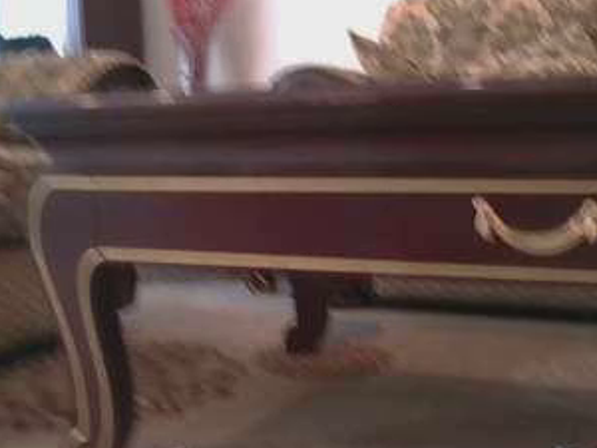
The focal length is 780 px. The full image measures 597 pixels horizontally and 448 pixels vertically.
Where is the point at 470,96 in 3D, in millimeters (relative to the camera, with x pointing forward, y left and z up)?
(776, -171, 125)

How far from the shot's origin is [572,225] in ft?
2.560

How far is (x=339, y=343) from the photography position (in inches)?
69.75

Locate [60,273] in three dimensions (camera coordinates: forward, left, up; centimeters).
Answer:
(106.4, 31.9, -6.8)

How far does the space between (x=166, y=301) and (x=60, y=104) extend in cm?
136.6

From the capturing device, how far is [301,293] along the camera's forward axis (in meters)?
1.700

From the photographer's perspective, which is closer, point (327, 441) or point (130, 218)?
point (130, 218)

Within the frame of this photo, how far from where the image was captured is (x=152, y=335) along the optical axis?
187.4 cm

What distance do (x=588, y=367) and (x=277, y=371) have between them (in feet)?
2.060

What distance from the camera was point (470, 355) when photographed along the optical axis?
1.646 meters

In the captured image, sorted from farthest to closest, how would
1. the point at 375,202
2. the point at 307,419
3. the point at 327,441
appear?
the point at 307,419 → the point at 327,441 → the point at 375,202

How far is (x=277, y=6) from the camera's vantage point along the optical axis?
3.157 meters

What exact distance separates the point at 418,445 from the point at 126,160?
0.595 metres

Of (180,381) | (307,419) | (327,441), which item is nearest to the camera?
(327,441)

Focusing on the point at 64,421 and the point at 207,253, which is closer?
the point at 207,253

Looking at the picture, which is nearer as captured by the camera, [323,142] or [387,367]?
[323,142]

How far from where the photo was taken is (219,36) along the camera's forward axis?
3.274m

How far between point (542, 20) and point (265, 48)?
1.164m

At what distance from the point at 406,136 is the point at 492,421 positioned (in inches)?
24.33

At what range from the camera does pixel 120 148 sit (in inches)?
39.01

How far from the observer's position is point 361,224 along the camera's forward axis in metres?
0.874

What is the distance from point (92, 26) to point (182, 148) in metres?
2.360

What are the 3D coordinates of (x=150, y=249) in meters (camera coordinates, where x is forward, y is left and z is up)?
(0.999, 0.187, -0.034)
